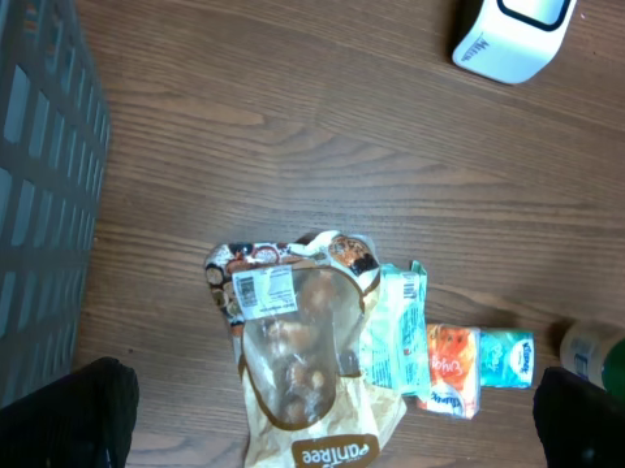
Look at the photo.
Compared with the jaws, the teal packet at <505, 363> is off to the right.
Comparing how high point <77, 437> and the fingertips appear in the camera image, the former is lower.
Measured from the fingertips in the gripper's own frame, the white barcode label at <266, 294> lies 5.2 cm to the left, 11.9 cm down and 21.1 cm forward.
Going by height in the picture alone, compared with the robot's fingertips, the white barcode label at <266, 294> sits higher.
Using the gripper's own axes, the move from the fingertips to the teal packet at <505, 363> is 16.5 cm to the right, 21.3 cm down and 23.5 cm forward.
